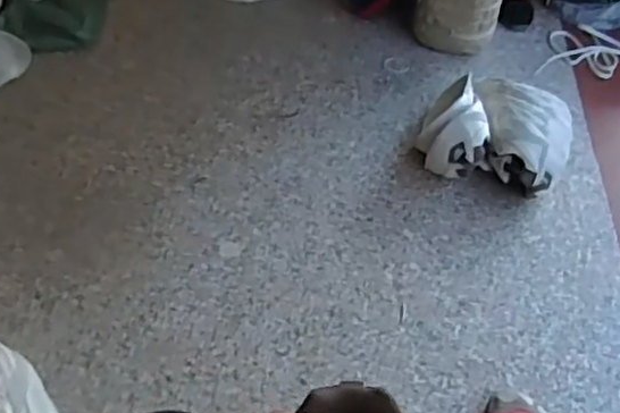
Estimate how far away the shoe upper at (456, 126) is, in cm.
123.2
